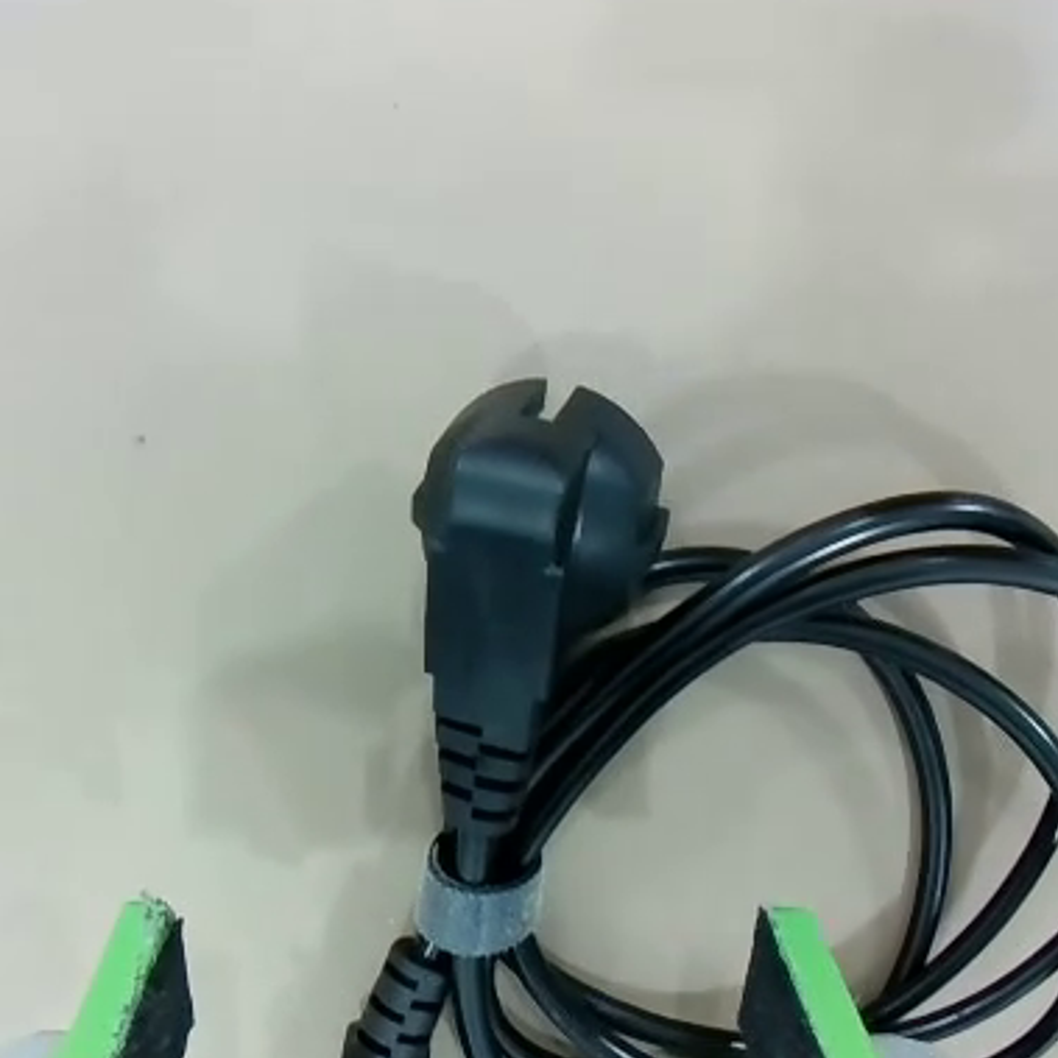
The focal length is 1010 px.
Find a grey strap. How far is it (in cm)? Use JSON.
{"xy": [481, 911], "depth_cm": 15.5}
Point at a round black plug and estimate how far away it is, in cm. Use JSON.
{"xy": [529, 503], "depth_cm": 11.8}
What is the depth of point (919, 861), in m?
0.18
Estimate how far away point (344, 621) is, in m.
0.17
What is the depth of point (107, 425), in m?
0.16
